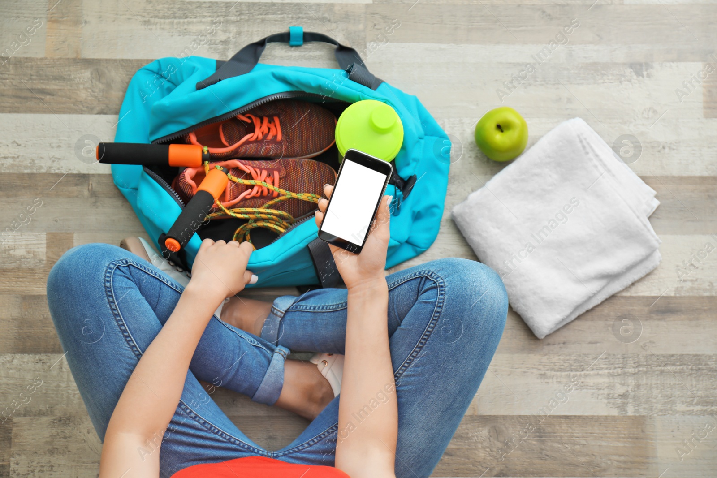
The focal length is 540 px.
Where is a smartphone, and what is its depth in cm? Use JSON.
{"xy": [355, 200], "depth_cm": 70.2}
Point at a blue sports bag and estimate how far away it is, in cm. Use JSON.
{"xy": [255, 83], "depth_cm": 77.0}
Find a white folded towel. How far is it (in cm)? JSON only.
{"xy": [563, 226], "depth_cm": 84.9}
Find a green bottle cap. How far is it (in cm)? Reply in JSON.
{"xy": [370, 130], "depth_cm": 75.0}
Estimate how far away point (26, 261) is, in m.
0.858
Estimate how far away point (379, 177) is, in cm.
70.7
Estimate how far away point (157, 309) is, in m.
0.719
